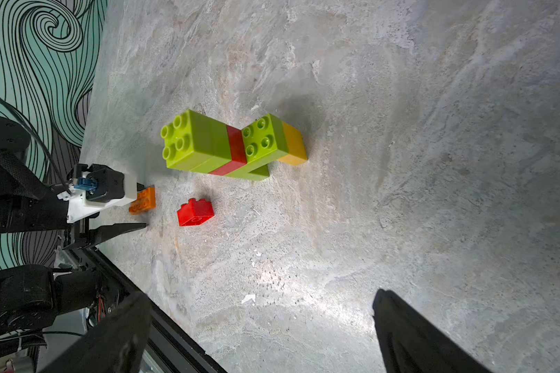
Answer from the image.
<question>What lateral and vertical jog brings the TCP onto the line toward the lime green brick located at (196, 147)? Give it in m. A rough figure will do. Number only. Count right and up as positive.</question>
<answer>-0.04, 0.03</answer>
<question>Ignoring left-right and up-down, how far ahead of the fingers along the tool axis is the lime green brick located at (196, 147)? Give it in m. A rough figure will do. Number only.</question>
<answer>0.09</answer>
